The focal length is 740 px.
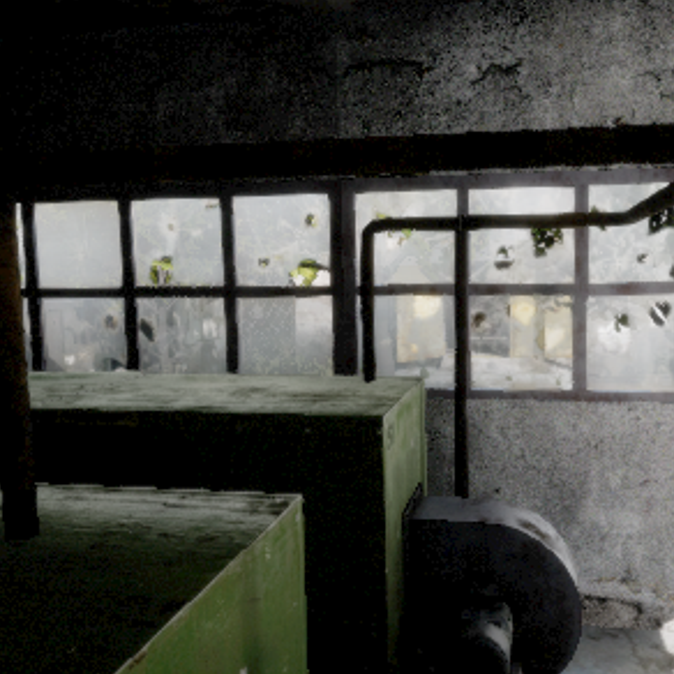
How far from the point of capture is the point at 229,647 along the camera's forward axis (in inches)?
111

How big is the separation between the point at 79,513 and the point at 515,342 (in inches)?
1106

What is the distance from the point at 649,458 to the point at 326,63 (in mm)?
5648

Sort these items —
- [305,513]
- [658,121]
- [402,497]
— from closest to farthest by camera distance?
[305,513] → [402,497] → [658,121]

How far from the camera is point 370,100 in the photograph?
27.1 ft

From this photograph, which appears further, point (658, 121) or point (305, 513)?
point (658, 121)

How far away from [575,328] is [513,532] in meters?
2.77

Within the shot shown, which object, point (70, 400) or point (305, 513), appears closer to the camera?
point (305, 513)

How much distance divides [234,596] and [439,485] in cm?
587

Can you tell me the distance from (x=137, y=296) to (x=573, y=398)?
5.34 meters

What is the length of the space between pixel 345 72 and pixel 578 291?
3.55 m

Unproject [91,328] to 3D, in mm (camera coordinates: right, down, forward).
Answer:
(-6121, -169, 19488)

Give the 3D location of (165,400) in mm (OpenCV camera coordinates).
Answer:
(-1430, 554, 6474)

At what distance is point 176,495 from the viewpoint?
3.73 m

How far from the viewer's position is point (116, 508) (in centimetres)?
355

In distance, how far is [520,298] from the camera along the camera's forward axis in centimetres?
2998

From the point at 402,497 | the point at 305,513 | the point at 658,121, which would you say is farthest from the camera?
the point at 658,121

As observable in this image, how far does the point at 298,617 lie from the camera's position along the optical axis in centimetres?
359

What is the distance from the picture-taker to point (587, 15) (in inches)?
297

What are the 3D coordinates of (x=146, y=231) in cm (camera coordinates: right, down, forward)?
(-481, -269, 1979)

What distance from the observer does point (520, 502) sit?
8211 mm

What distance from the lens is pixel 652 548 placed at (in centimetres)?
786
